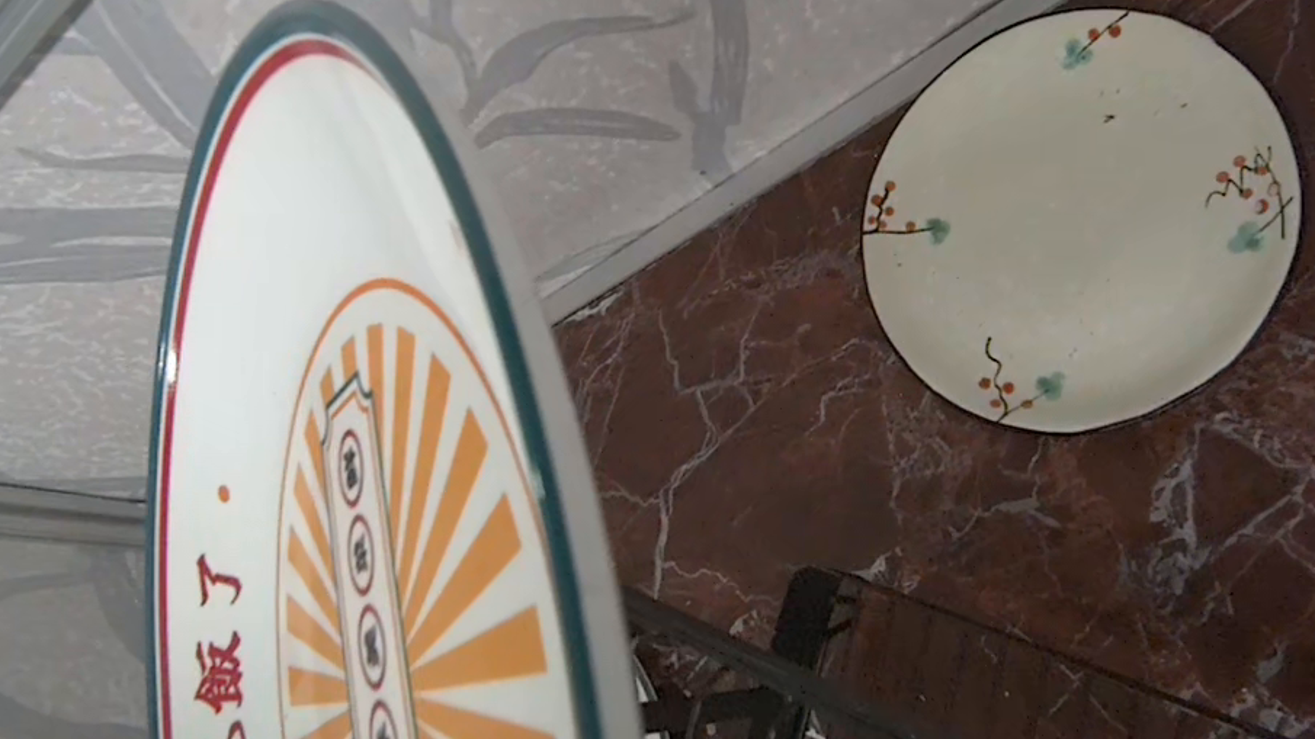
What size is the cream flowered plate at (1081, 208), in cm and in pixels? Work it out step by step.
Physical size ~ 19.2 cm
Opposite edges: (938, 78), (1225, 366)
Apparent size = sqrt((1225 - 938)**2 + (366 - 78)**2) = 407 px
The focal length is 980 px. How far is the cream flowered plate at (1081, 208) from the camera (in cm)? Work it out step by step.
Distance from the camera = focal length * physical size / apparent size = 980 * 19.2 / 407 = 46.2 cm
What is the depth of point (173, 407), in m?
0.213
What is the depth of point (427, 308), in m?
0.136
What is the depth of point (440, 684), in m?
0.135
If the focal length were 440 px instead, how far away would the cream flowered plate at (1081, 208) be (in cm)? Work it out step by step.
Distance from the camera = focal length * physical size / apparent size = 440 * 19.2 / 407 = 20.8 cm
